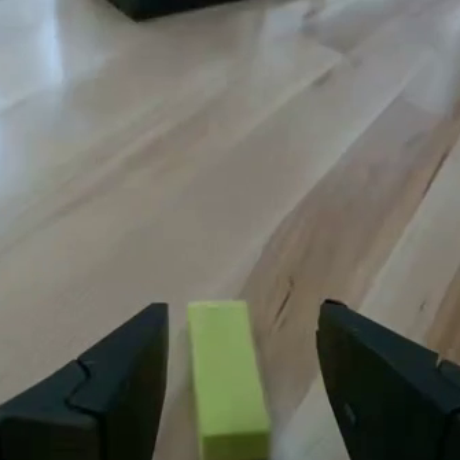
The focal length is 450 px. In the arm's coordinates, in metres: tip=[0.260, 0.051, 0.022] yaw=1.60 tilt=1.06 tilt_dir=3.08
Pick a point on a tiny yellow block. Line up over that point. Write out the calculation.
Tiny yellow block: at (224, 379)
Spot straight below the gripper: (223, 387)
Gap right in the picture ≈ 0.001 m
Gap up in the picture ≈ 0.003 m
Picture right, in the arm's axes = (cos(yaw), sin(yaw)) = (cos(1.60), sin(1.60)) = (-0.029, 1.000)
Picture up, in the arm's axes = (-sin(yaw), cos(yaw)) = (-1.000, -0.029)
Move = gap right × picture right + gap up × picture up = 0.001 × (-0.029, 1.000) + 0.003 × (-1.000, -0.029) = (-0.003, 0.001) m
Goal = tip + move = (0.260, 0.051) + (-0.003, 0.001) = (0.257, 0.052) m
Length of the move = √((-0.003)² + 0.001²) = 0.003 m
Lined up already (within 0.02 m)? 0.003 < 0.02, so yes
